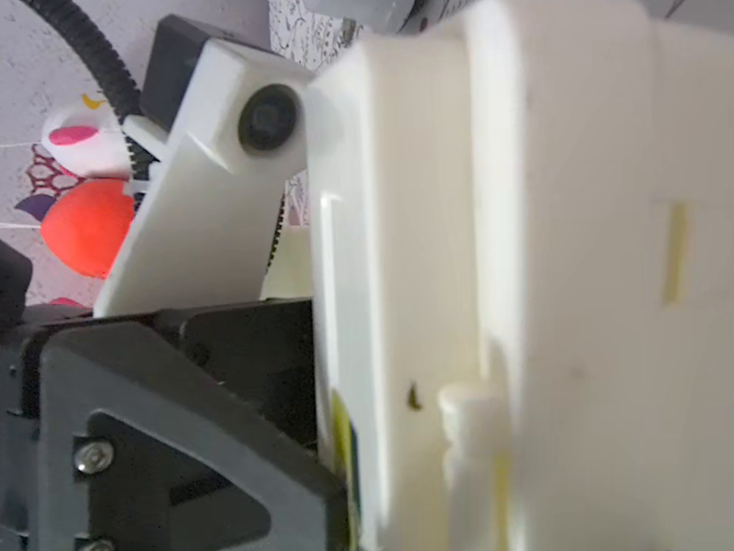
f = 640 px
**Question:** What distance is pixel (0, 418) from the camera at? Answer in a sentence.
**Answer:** The image puts pixel (0, 418) at a depth of 179 mm.

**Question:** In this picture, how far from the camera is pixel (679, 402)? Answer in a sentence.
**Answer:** Looking through the camera, pixel (679, 402) is about 86 mm away.

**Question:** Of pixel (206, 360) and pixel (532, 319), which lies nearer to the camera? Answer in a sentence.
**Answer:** Between pixel (532, 319) and pixel (206, 360), the nearer to the camera turns out to be pixel (532, 319).

